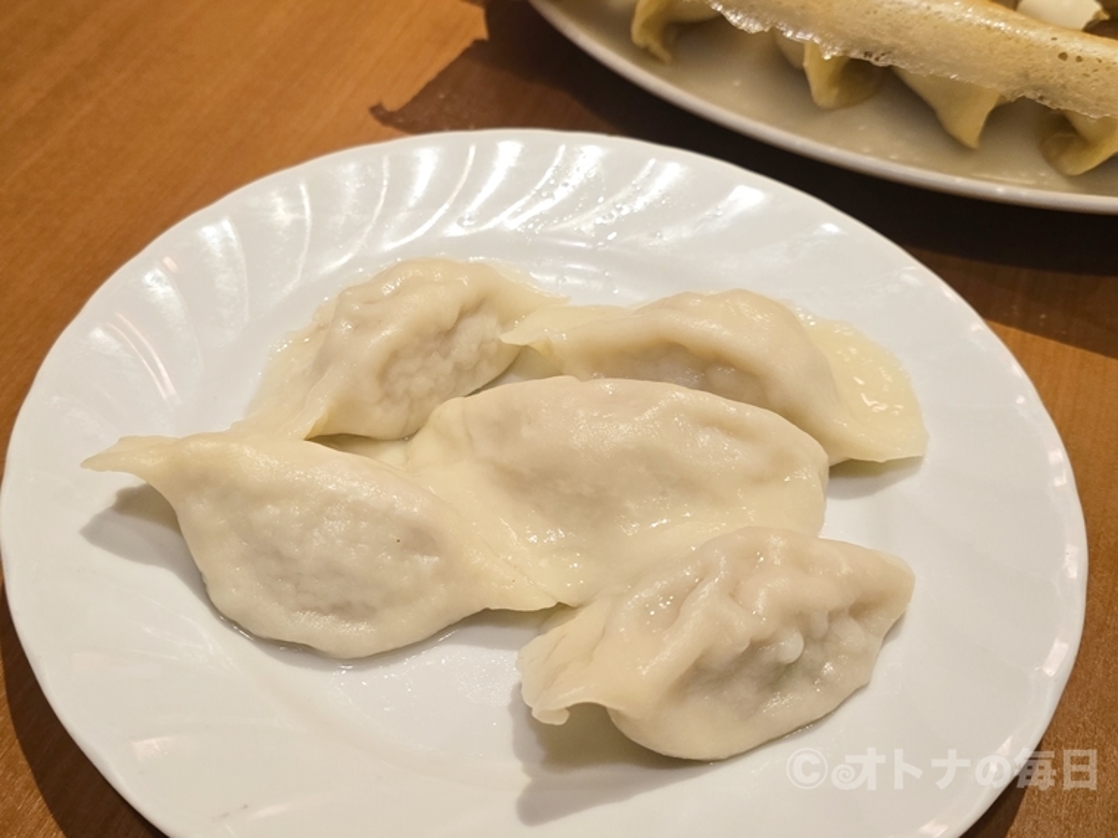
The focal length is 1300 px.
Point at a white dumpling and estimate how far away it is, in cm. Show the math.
Pixel: (318, 543)
Endpoints: (88, 459), (547, 604)
Span in pixels = sqrt((547 - 88)^2 + (604 - 459)^2) = 481 px
Actual span ≈ 8.7 cm
Distance from the camera = focal length * actual span / span in pixels = 1300 * 8.7 / 481 = 23.5 cm
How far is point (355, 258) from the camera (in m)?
0.29
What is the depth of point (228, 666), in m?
0.23
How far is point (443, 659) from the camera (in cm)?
23.5
